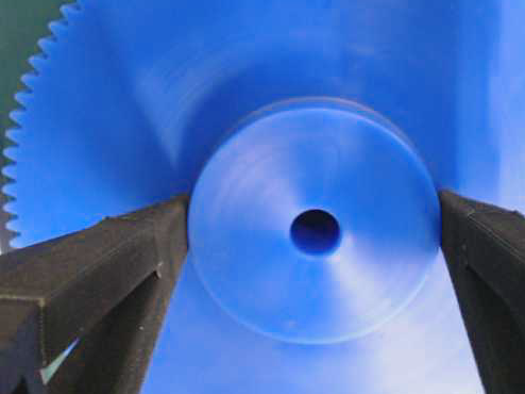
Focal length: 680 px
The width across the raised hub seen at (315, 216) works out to 2.3 inches.
